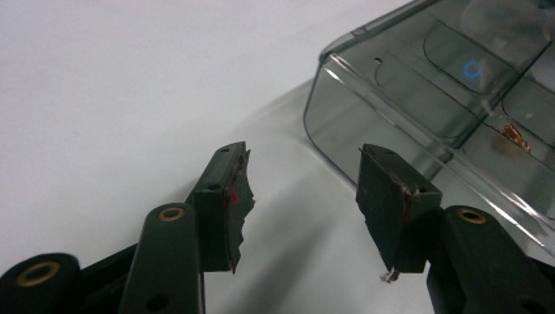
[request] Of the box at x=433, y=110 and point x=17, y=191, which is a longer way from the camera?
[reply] the box at x=433, y=110
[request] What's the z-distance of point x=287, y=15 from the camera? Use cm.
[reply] 20.5 cm
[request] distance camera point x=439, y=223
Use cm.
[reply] 7.1 cm
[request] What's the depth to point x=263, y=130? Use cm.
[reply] 14.6 cm
